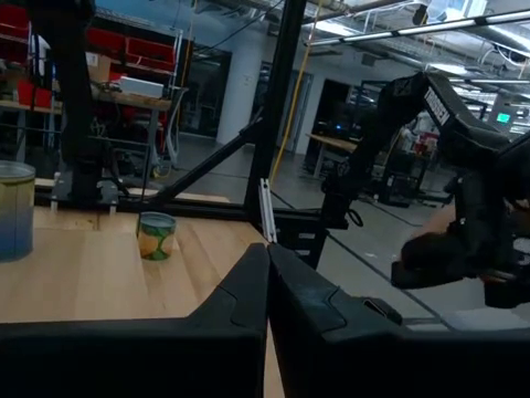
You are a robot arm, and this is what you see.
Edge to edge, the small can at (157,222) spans 0.055 meters.
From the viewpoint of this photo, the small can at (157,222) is 0.574 meters away.
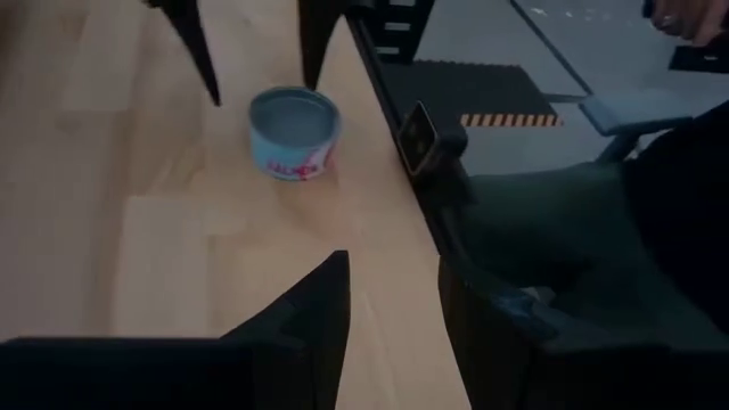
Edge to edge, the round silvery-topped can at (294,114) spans 0.060 meters.
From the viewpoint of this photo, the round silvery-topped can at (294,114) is 0.272 meters away.
